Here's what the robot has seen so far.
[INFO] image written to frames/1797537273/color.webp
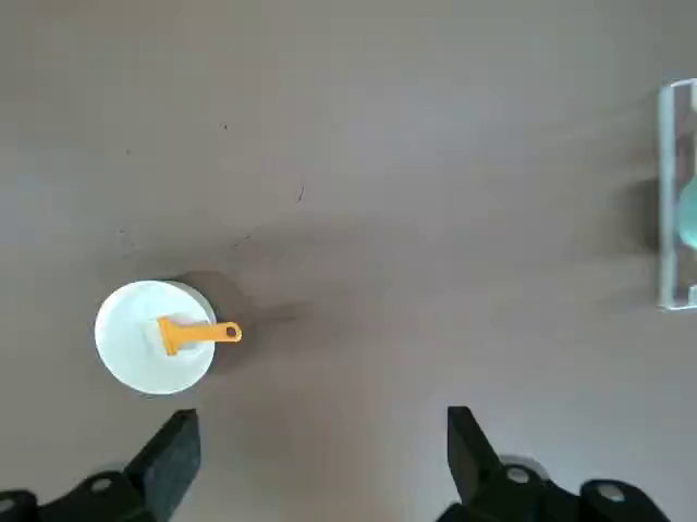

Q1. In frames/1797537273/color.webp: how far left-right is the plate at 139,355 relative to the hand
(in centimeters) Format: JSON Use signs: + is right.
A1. {"right_cm": -21.7}

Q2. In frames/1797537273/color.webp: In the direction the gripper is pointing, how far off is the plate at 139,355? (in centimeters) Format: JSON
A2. {"value_cm": 28.5}

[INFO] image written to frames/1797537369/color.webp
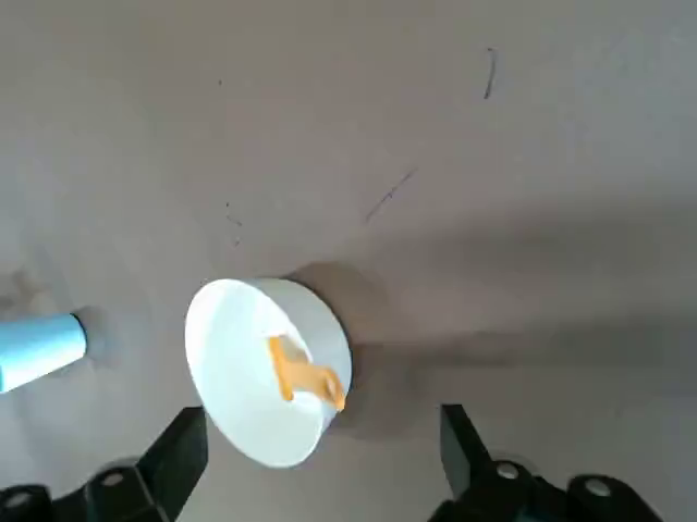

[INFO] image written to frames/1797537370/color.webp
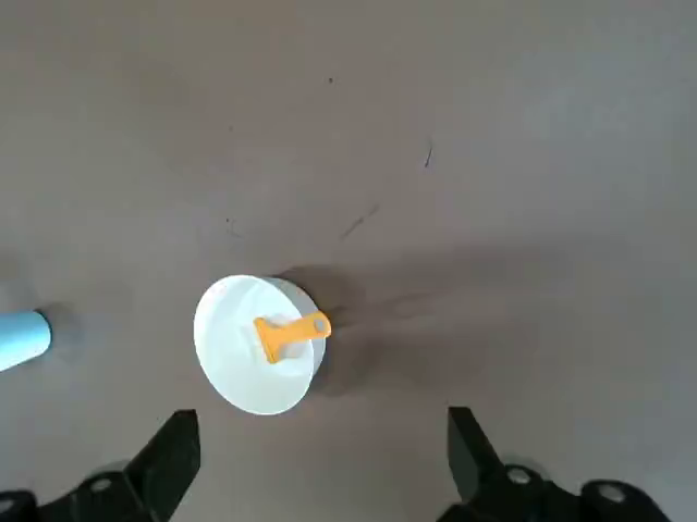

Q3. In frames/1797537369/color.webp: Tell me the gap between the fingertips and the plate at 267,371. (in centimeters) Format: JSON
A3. {"value_cm": 15.5}

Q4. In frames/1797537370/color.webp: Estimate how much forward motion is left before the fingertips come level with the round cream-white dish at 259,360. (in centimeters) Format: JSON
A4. {"value_cm": 22.8}

